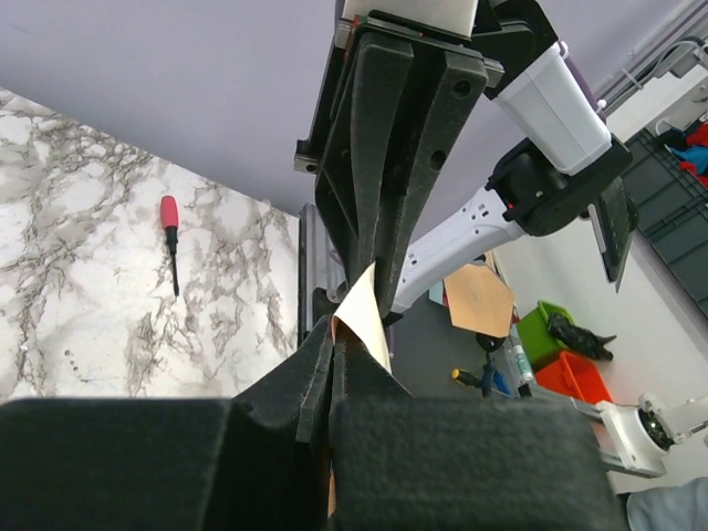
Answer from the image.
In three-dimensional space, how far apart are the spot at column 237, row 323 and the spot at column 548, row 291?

approx. 234.0cm

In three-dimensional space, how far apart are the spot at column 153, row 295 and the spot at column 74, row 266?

approx. 9.4cm

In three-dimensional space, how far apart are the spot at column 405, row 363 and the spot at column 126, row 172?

approx. 54.0cm

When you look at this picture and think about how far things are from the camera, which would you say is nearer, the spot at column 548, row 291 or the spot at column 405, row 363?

the spot at column 405, row 363

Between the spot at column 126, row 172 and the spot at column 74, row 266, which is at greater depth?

the spot at column 126, row 172

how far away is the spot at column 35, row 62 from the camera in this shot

approx. 61.7cm

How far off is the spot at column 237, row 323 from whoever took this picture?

approx. 60.3cm

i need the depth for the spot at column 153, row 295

approx. 55.1cm

